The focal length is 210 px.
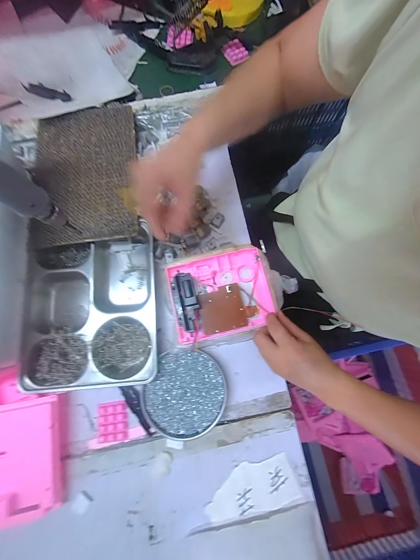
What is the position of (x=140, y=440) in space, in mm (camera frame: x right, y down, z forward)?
(-115, 264, 341)

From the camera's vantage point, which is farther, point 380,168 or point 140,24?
point 140,24

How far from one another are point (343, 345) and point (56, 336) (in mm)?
702

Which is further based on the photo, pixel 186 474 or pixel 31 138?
pixel 31 138

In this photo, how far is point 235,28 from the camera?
1.664 ft

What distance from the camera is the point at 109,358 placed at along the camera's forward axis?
0.346 meters

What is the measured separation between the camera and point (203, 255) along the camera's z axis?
1.197 ft

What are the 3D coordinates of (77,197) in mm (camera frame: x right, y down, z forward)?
(-242, -152, 380)

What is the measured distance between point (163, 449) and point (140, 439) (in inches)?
1.64

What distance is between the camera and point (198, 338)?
1.109ft

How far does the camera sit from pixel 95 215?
1.212ft

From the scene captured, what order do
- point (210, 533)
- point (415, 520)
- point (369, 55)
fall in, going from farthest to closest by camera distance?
point (415, 520)
point (210, 533)
point (369, 55)

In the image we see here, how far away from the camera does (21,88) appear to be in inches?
17.71

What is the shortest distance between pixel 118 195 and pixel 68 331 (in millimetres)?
252

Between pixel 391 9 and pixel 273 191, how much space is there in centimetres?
103.5

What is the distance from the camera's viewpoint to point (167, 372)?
352 millimetres

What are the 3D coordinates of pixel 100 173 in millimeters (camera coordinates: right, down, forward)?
(-208, -201, 392)

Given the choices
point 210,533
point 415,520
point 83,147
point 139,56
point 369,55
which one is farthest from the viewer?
point 415,520

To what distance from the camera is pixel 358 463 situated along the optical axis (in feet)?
2.820

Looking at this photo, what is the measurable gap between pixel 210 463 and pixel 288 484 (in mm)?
127

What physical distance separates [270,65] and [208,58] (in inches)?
12.52

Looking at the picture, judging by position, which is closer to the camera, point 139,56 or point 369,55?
point 369,55

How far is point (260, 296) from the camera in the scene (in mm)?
360
